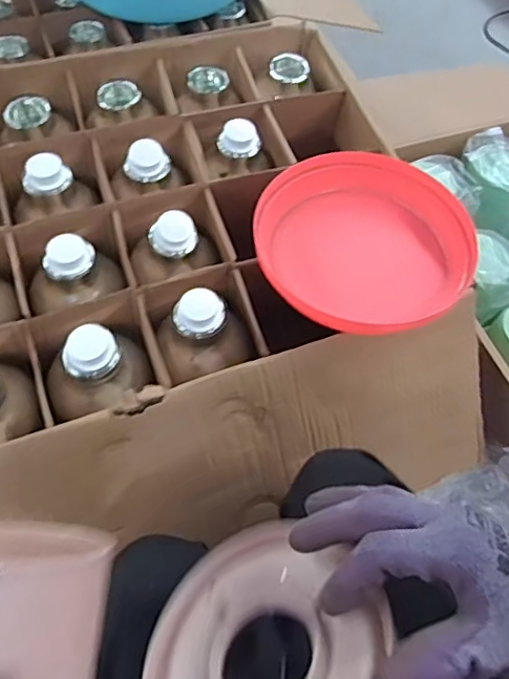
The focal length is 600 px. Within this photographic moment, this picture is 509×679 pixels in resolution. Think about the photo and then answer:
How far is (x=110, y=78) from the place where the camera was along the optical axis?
75.9 cm

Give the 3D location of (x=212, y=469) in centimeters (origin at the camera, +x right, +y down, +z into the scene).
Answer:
(-4.0, 12.3, 59.6)

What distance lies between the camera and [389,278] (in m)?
0.634

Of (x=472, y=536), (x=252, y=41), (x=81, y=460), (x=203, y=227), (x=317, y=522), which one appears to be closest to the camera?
(x=472, y=536)

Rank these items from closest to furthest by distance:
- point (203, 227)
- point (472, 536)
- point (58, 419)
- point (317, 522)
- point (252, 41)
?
point (472, 536), point (317, 522), point (58, 419), point (203, 227), point (252, 41)

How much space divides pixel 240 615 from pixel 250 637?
0.012 metres

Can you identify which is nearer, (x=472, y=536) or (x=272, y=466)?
(x=472, y=536)

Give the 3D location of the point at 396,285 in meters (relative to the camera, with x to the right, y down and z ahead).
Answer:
(0.151, -0.059, 0.628)

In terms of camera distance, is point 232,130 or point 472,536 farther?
point 232,130

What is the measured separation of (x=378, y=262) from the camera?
2.113 ft

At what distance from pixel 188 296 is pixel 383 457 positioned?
0.280 metres

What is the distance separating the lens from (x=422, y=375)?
64.9cm

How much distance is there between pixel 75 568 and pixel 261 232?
42.0 centimetres

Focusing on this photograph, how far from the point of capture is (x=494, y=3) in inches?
62.39

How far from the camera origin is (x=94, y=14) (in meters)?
0.873

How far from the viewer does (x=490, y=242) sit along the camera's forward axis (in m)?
0.843

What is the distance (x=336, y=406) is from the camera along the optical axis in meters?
0.627

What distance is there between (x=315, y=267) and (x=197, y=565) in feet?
1.139

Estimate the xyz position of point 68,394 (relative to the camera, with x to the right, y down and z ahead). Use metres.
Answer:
(-0.186, 0.052, 0.611)

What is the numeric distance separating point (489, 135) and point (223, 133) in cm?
48.7

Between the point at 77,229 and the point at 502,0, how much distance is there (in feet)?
5.070

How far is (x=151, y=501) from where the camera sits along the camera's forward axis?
23.04 inches

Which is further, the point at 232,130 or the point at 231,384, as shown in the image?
the point at 232,130
